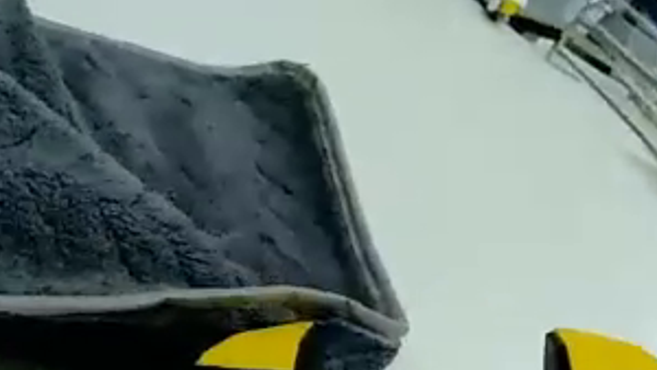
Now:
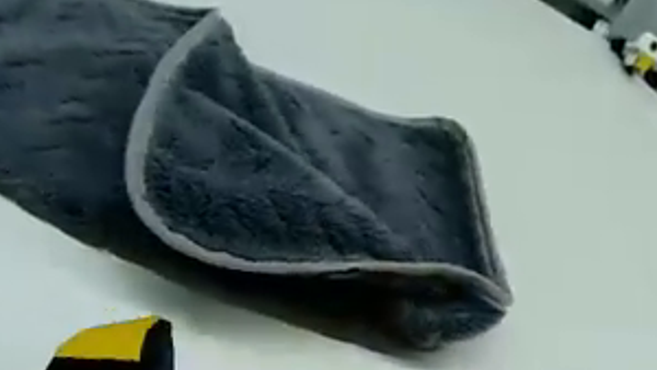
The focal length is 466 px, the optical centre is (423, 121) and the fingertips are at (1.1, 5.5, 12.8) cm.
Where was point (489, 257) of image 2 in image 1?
[361, 250]
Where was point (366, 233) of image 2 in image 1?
[178, 249]
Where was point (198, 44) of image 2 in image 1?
out of view
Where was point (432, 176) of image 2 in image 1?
[275, 143]
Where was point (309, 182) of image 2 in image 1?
[91, 166]
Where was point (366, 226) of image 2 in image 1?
[178, 239]
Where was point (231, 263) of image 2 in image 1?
out of view
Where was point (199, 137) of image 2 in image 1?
out of view
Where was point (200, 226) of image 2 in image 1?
out of view
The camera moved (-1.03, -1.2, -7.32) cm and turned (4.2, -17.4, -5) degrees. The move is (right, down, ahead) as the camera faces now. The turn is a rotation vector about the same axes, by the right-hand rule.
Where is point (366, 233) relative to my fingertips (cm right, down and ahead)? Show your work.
Same point in image 1: (178, 249)
Lens distortion: too large to triangulate
Estimated depth ≈ 18.5 cm
Right of the camera ≈ -2.3 cm
Down from the camera ≈ 4.6 cm
Offset = (right, down, depth) - fingertips = (-2.3, 4.6, 18.5) - (1.1, 5.5, 12.8) = (-3.4, -0.9, 5.7) cm
Is that point where the fingertips would close? no
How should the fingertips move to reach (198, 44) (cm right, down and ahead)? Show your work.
Same point in image 1: out of view, so can't triangulate
Estimated depth ≈ 21.5 cm
Right of the camera ≈ -11.5 cm
Down from the camera ≈ -3.9 cm
Offset = (right, down, depth) - fingertips = (-11.5, -3.9, 21.5) - (1.1, 5.5, 12.8) = (-12.6, -9.4, 8.7) cm
Is that point where the fingertips would close? no
